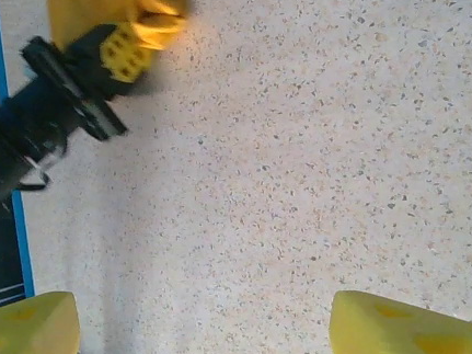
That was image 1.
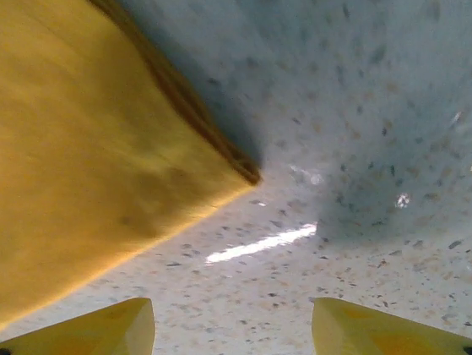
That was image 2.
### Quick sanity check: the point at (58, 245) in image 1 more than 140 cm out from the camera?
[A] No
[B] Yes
[A] No

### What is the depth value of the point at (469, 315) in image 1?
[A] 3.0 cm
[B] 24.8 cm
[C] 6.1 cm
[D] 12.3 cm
[B] 24.8 cm

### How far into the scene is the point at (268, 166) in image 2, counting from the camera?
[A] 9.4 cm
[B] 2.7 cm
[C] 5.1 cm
[A] 9.4 cm

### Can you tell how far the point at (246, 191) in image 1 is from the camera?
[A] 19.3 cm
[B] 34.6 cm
[B] 34.6 cm

